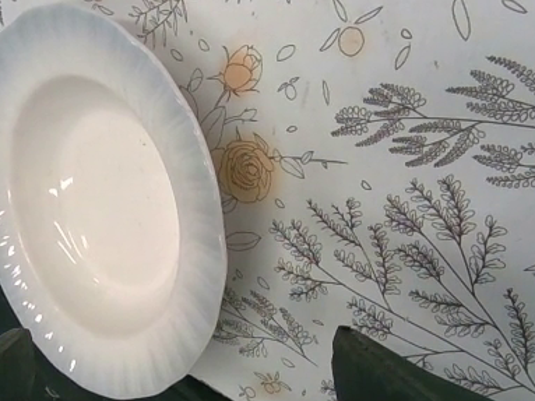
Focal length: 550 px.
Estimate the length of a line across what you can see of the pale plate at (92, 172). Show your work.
Actual span ≈ 17.2 cm
Edges: (53, 5), (140, 395)
Span in the image = √((140 - 53)² + (395 - 5)²) = 400 px
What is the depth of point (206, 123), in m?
0.234
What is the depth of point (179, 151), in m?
0.203
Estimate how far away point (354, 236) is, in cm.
20.2
